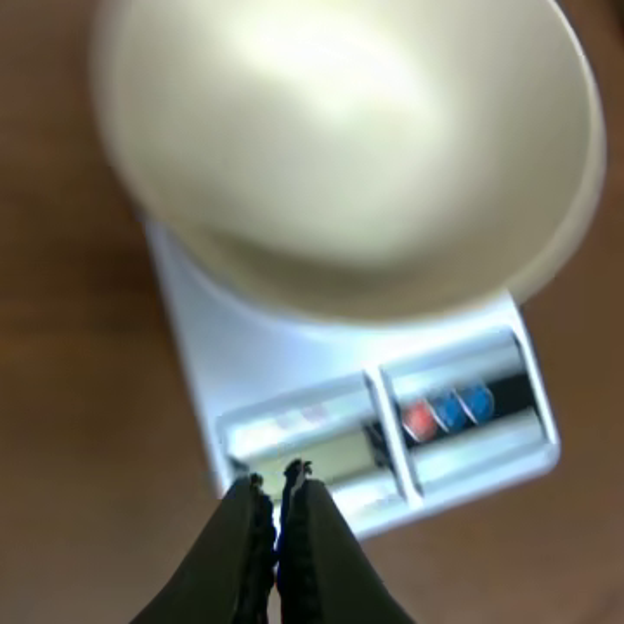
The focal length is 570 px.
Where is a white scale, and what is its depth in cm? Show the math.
Pixel: (321, 392)
Edge pixels: (185, 365), (558, 441)
Span in the image = sqrt((558 - 185)^2 + (441 - 365)^2) = 381 px
Real span: about 17.0 cm
Depth = focal length * real span / span in the image = 570 * 17.0 / 381 = 25.4 cm
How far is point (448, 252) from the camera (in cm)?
22.4
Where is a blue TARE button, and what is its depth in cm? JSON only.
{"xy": [475, 397], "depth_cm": 24.8}
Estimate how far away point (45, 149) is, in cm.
26.7
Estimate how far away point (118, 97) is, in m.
0.170
